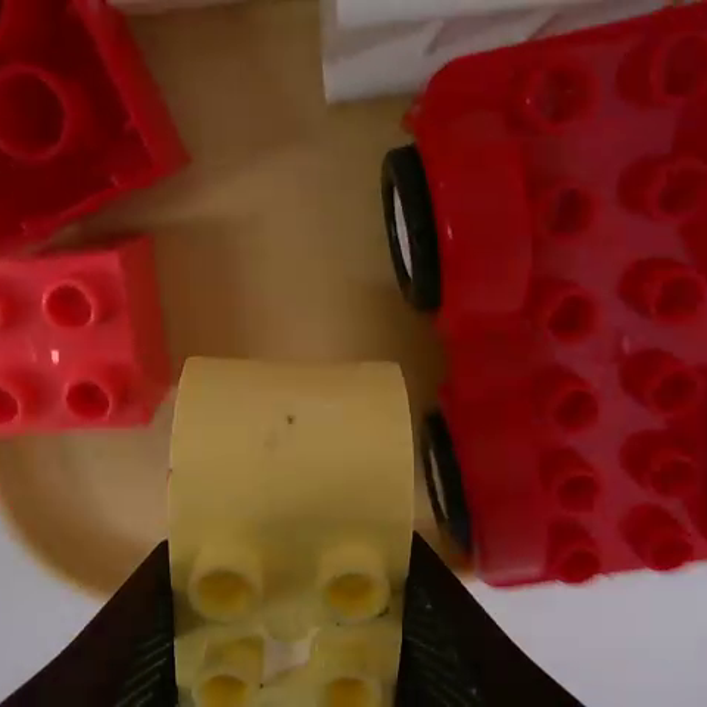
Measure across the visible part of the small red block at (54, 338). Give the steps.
Actual size ≈ 3.1 cm
Opposite edges: (44, 256), (67, 429)
Apparent size = √((67 - 44)² + (429 - 256)²) = 175 px
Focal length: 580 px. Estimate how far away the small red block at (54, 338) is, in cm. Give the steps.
Distance from the camera = focal length × actual size / apparent size = 580 × 3.1 / 175 = 10.3 cm
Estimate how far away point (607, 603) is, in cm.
13.9
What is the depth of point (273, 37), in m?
0.10
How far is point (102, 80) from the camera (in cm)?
8.8
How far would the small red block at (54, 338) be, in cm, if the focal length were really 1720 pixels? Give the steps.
Distance from the camera = focal length × actual size / apparent size = 1720 × 3.1 / 175 = 30.5 cm
